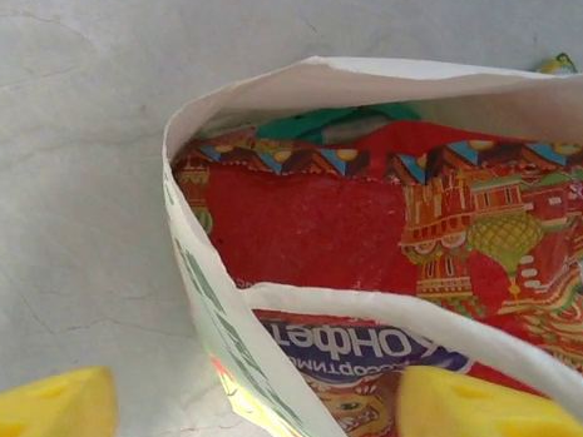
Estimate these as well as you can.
Q1. Tell me how much farther the gripper must advance to line up with the red packet at pixel (324, 224). Give it in cm. Use a full sentence.
A1. The axial distance from the jaws to the red packet at pixel (324, 224) is 11.1 cm.

Q2. Gripper needs to go left or right to reach the red packet at pixel (324, 224)? Use a full sentence.
A2. From the hand's current position, the red packet at pixel (324, 224) is to the right.

